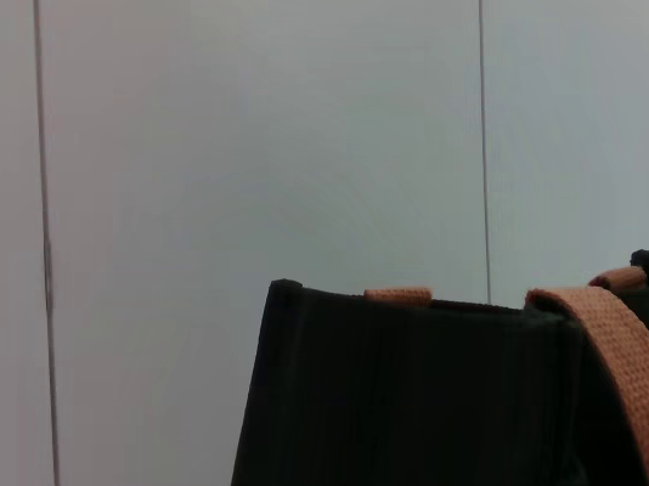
[request] From the camera's point of view, is the spot at (209,243) more than 30 centimeters away? Answer in JSON.
[reply] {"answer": true}
[request] From the camera's point of view, is the spot at (452,248) more than 200 centimeters away? Answer in JSON.
[reply] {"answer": false}
[request] From the camera's point of view, is the spot at (557,246) more than 46 centimeters away? Answer in JSON.
[reply] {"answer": true}
